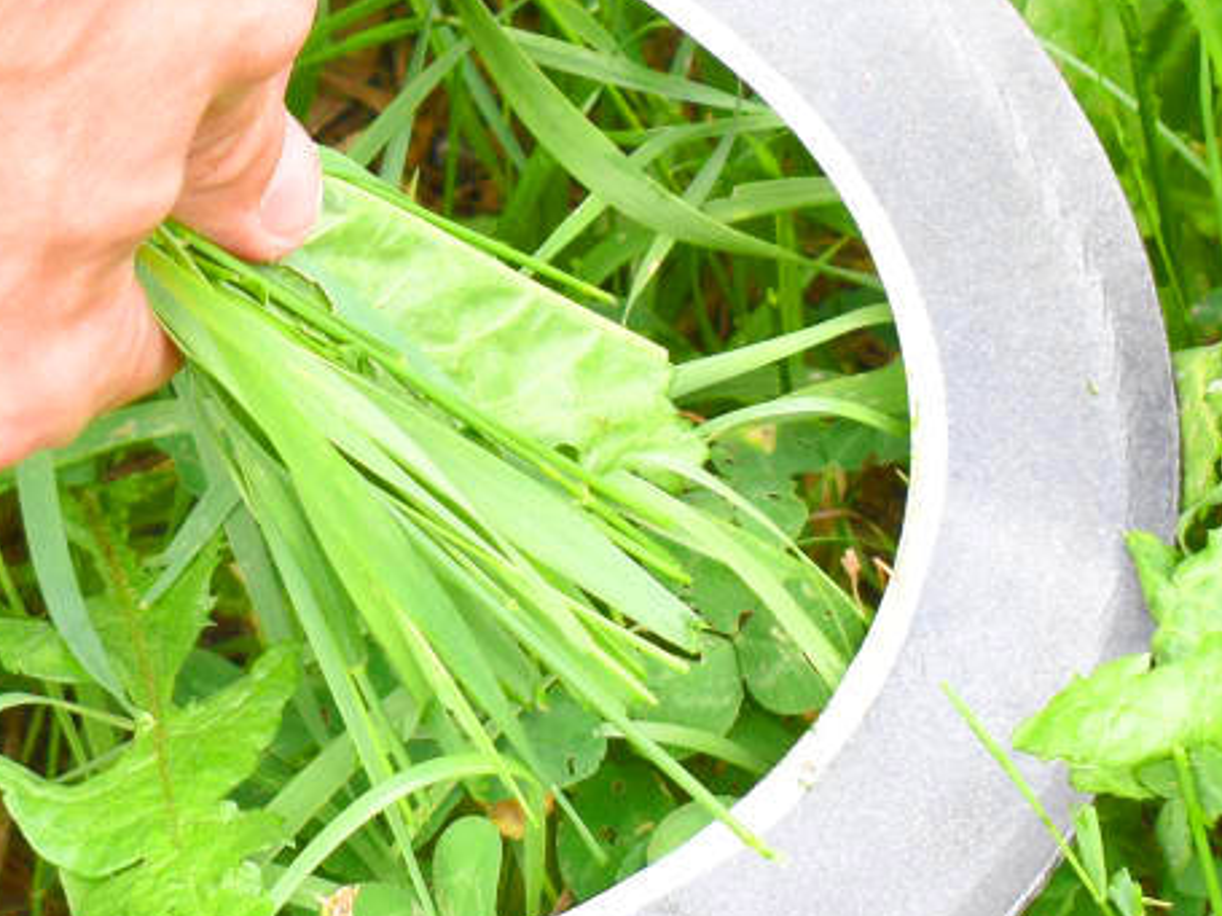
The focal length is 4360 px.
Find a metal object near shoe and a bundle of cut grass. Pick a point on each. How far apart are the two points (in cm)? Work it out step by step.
Metal object near shoe: at (960, 310), depth ≈ 71.0 cm
Bundle of cut grass: at (471, 471), depth ≈ 69.8 cm
Gap across the image ≈ 8.5 cm
Depth gap = 71.0 − 69.8 = 1.2 cm
Total distance = √(gap across the image² + depth gap²) = √(8.5² + 1.2²) = 8.6 cm
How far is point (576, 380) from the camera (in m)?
0.71
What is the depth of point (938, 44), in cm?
71.5
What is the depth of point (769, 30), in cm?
71.6
